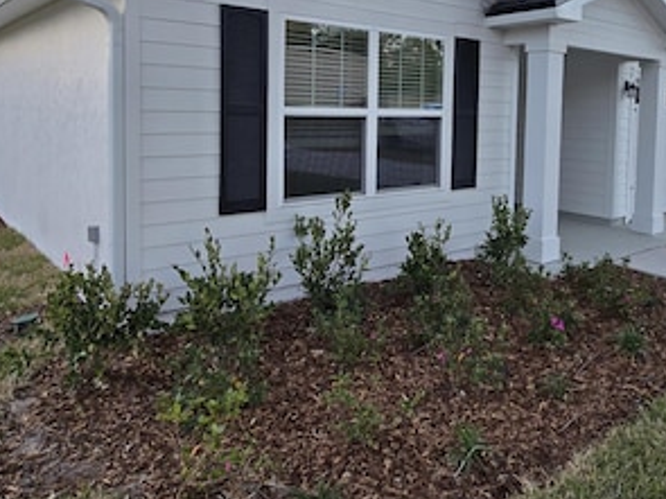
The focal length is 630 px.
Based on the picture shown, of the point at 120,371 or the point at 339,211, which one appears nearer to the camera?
the point at 120,371

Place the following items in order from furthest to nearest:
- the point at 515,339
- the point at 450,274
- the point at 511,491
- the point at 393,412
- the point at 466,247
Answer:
the point at 466,247 > the point at 450,274 > the point at 515,339 > the point at 393,412 > the point at 511,491

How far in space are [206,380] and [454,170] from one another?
3160 mm

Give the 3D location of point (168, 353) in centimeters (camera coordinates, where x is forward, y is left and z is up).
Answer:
(420, 97, -60)

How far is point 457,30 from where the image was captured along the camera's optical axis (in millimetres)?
5523

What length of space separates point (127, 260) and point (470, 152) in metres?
3.17

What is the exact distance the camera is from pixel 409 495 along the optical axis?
2.77 m

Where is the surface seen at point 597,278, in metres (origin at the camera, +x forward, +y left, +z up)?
(5.12, -2.24, -0.23)

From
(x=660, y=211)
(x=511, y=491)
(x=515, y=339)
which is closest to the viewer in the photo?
(x=511, y=491)

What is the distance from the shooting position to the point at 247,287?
4.05 metres

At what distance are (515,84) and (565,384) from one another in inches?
141

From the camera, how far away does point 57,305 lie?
3.79 m

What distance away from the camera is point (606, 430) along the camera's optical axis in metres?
3.21

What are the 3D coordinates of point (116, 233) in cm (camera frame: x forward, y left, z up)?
(435, 137, 14)

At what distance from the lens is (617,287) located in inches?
193

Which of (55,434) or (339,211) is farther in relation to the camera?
(339,211)

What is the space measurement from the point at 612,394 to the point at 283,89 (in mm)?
3033

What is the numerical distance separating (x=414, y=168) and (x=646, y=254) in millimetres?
3040

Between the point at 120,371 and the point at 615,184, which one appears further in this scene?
the point at 615,184

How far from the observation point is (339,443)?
3134 millimetres

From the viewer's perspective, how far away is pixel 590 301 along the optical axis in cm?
501

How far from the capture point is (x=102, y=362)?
3838 mm

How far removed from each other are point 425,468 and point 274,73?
294 centimetres
